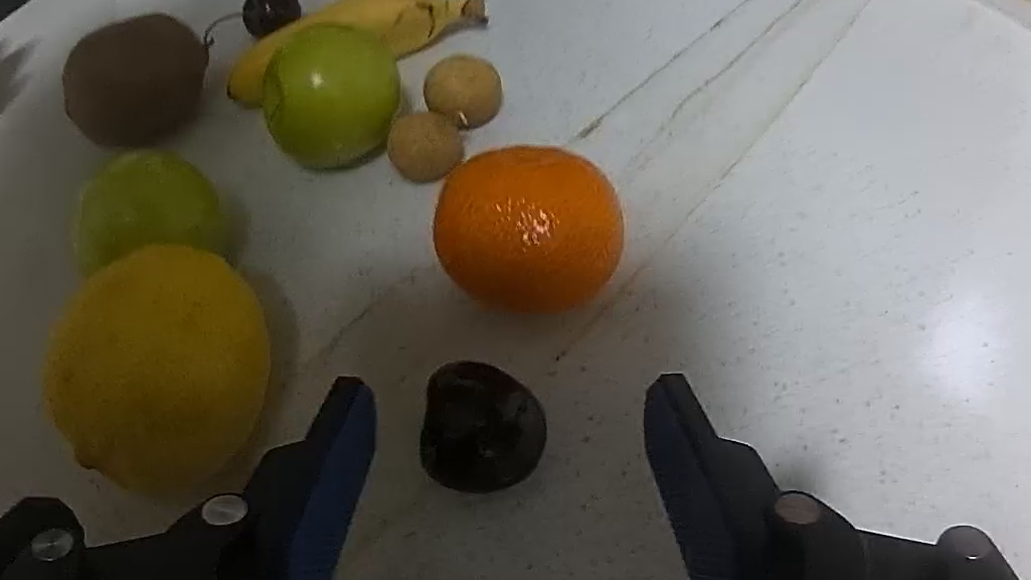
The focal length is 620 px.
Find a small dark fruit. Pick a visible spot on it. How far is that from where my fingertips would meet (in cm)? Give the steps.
Where the fingertips would meet: at (512, 395), depth ≈ 12.9 cm
Small dark fruit: at (485, 430), depth ≈ 12.6 cm
Forward = object depth - fingertip depth = 12.6 - 12.9 = -0.3 cm
Right of the fingertips ≈ -0.6 cm
Down from the fingertips ≈ 0.7 cm
Straight-line distance = √(forward² + right² + down²) = √((-0.3)² + (-0.6)² + 0.7²) = 1.0 cm
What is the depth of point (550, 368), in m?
0.156
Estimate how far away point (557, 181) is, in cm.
14.7
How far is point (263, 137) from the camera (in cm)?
22.6
